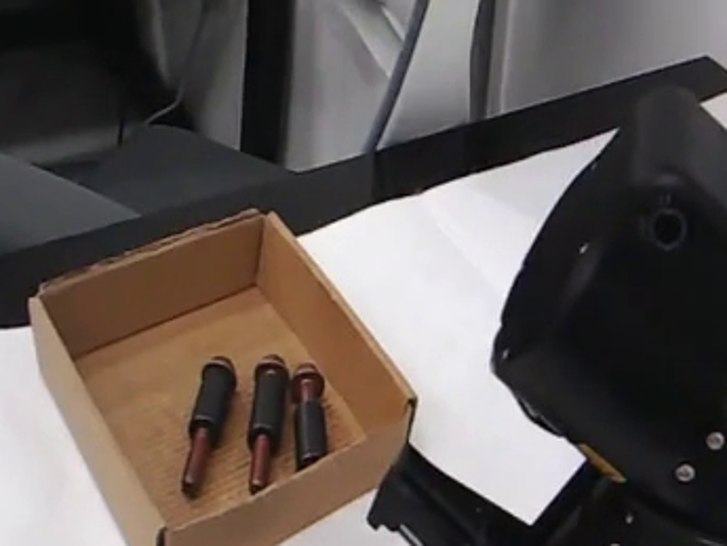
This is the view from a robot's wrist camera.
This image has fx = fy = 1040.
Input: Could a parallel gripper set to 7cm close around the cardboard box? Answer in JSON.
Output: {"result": false}
